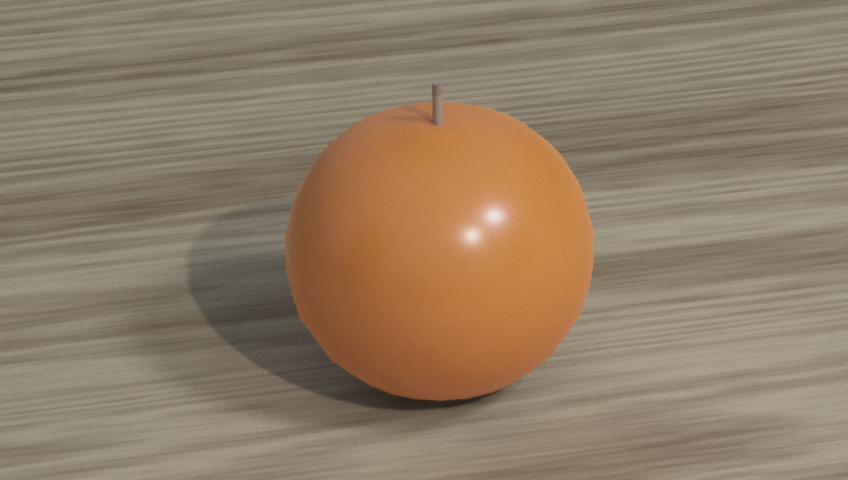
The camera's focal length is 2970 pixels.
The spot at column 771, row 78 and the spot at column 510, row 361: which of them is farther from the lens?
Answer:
The spot at column 771, row 78.
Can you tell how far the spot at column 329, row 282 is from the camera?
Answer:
~65.7 centimeters.
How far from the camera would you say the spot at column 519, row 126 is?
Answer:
~67.4 centimeters.
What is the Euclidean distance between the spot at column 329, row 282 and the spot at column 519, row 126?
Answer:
~5.8 centimeters.
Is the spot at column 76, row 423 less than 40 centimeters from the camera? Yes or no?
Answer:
No.
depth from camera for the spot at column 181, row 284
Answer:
~73.4 centimeters.
